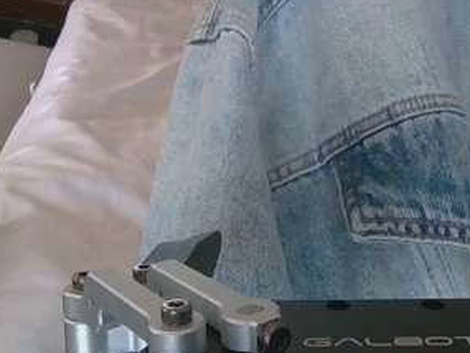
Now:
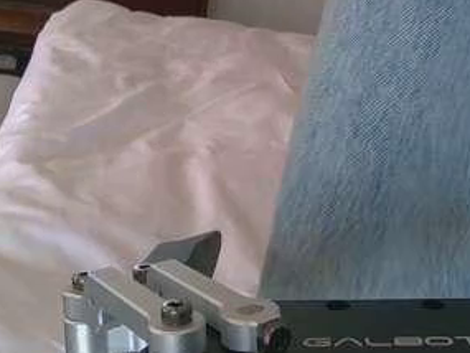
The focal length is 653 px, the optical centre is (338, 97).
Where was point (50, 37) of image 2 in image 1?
[83, 6]
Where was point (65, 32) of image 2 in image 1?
[98, 2]
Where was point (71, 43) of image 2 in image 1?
[105, 13]
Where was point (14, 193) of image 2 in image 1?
[57, 148]
